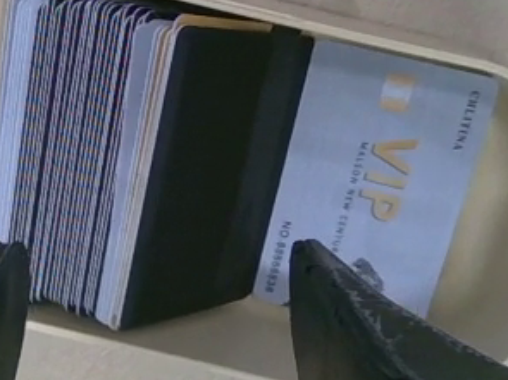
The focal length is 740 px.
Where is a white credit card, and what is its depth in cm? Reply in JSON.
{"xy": [395, 112], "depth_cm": 22.0}
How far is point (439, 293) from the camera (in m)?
0.239
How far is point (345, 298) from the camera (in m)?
0.107
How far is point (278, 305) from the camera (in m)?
0.242
